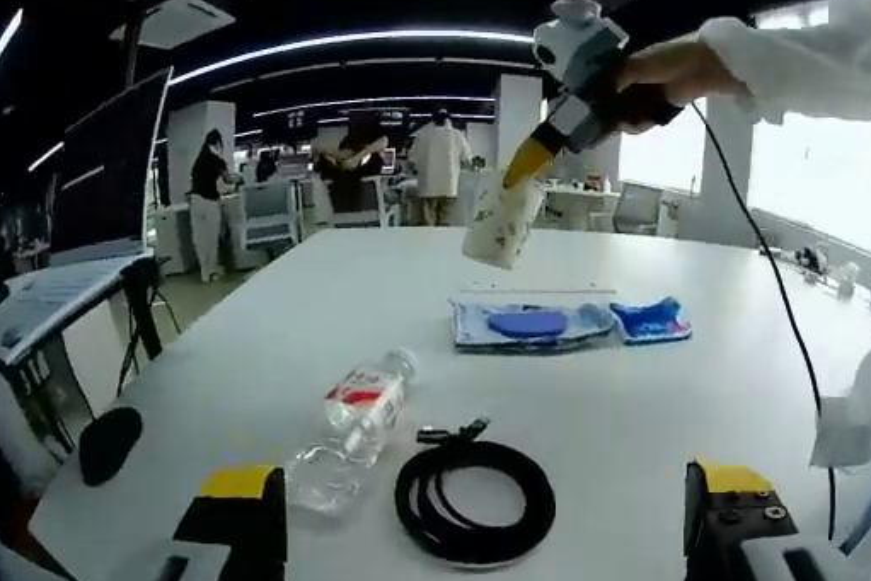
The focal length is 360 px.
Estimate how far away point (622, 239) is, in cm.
113.1
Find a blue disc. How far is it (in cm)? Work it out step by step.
Location: (536, 322)
Endpoints: (488, 324), (566, 324)
Span in pixels = 566 − 488 = 78 px
Physical span ≈ 10.4 cm
Distance = focal length × physical span ÷ span in pixels = 360 × 10.4 ÷ 78 = 48.0 cm
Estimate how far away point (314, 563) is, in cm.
16.4
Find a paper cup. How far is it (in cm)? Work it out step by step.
Location: (505, 212)
Endpoints: (490, 265), (512, 188)
Span in pixels = √((512 − 490)² + (265 − 188)²) = 80 px
Physical span ≈ 7.1 cm
Distance = focal length × physical span ÷ span in pixels = 360 × 7.1 ÷ 80 = 31.9 cm
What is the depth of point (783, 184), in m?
1.859
